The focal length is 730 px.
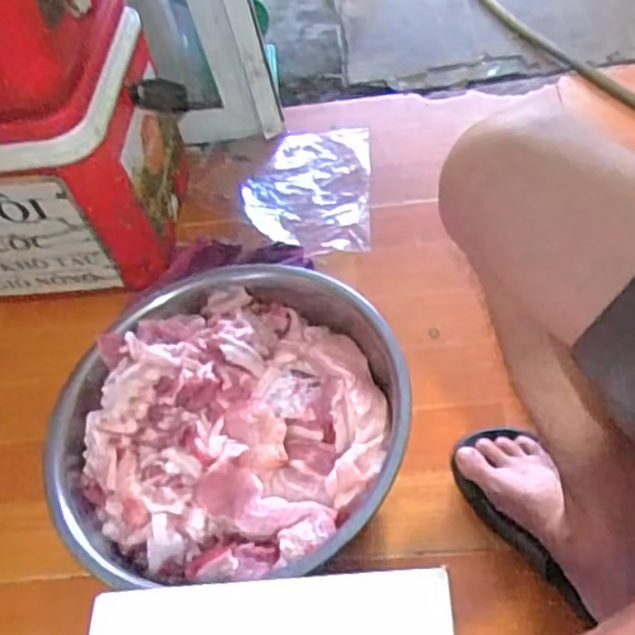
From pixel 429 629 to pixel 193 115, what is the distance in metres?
0.836

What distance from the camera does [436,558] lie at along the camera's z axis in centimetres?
75.7

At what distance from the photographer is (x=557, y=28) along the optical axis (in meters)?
1.181

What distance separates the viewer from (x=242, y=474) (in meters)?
0.748

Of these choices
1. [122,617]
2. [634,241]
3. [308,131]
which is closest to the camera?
[634,241]

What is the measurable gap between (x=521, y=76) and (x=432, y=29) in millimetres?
185

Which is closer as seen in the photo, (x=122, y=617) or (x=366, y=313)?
(x=122, y=617)

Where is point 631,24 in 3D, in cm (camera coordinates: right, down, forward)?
(52.0, -48.5, 115.0)

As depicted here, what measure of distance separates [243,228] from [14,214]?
0.307 meters

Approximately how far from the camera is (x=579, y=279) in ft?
1.418

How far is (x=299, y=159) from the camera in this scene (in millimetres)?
1107

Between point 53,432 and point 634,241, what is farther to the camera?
point 53,432

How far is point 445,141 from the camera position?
107.8 cm

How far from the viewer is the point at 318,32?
52.75 inches

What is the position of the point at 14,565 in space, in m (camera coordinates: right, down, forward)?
(-0.326, 0.267, 0.830)

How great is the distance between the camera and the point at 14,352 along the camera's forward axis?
1020mm

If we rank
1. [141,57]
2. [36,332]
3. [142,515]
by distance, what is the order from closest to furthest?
[142,515] → [141,57] → [36,332]

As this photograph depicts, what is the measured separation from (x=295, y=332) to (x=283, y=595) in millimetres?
380

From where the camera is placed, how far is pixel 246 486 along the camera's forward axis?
745mm

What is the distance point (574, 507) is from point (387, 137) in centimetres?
68.1

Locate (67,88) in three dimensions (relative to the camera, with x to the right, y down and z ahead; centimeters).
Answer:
(-25.1, -23.2, 73.9)

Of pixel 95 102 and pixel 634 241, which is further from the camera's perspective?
pixel 95 102

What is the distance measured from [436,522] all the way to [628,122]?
0.639 metres
